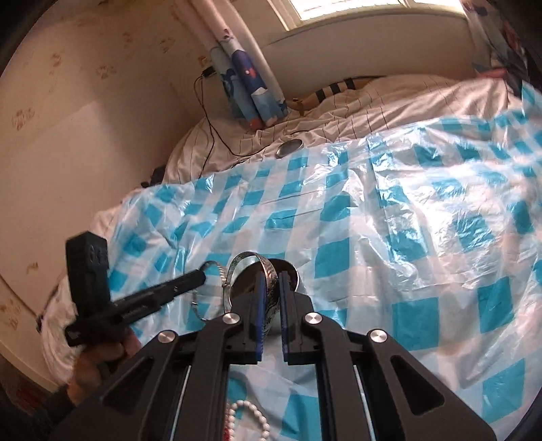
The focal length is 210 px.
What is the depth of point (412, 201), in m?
0.281
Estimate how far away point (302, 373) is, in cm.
18.9
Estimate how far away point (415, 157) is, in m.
0.337
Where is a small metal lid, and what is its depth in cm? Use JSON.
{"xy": [290, 146], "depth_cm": 66.8}
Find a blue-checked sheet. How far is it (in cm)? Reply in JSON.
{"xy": [411, 230], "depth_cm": 24.4}
